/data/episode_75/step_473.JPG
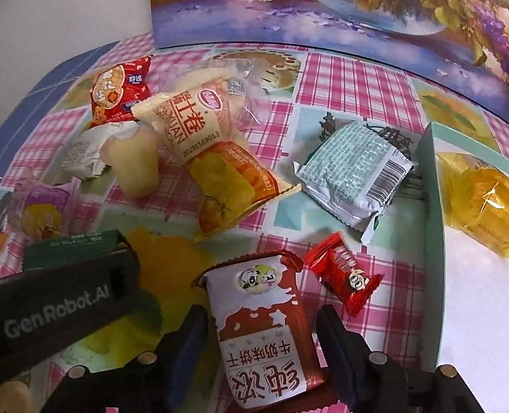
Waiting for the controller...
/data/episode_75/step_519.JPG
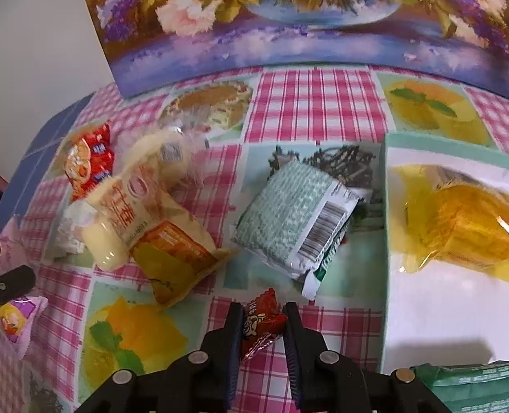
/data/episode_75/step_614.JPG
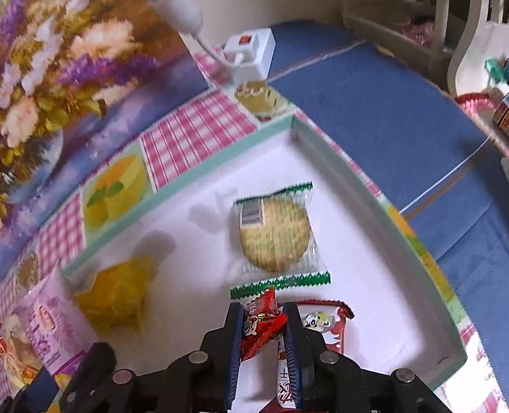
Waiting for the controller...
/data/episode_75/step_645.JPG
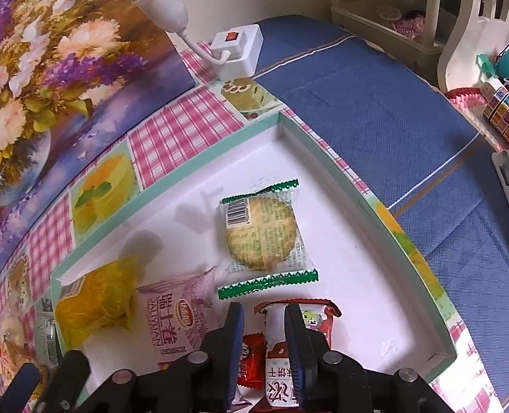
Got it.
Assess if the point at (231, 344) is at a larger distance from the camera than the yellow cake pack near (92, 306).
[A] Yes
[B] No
[B]
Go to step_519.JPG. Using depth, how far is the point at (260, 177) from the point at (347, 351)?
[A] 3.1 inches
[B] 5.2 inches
[B]
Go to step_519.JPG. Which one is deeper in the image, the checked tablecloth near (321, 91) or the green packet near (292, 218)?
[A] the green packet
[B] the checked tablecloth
[B]
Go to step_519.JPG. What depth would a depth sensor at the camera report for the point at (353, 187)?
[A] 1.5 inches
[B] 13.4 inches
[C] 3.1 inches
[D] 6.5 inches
[D]
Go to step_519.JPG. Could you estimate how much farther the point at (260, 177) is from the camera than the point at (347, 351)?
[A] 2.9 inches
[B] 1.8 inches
[A]
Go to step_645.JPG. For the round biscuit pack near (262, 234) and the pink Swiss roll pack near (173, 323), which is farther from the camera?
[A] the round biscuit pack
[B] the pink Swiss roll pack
[A]
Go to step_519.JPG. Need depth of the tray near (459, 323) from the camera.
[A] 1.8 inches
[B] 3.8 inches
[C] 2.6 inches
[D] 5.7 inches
[B]
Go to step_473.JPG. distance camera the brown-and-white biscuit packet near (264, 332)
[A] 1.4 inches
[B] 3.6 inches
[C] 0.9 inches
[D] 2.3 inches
[B]
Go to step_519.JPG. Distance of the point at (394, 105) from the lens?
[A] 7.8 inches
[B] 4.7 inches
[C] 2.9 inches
[A]
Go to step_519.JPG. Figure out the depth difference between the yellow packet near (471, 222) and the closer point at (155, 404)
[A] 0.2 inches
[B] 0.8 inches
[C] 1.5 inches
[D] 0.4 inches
[C]
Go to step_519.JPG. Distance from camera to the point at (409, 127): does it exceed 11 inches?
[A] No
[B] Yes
[A]
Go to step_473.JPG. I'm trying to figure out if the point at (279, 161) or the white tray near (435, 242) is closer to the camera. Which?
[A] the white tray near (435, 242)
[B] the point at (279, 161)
[A]
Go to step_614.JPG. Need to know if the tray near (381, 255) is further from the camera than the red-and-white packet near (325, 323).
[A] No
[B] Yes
[B]
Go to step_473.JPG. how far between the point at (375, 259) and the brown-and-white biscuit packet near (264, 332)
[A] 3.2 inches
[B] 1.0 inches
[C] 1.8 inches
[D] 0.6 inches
[A]
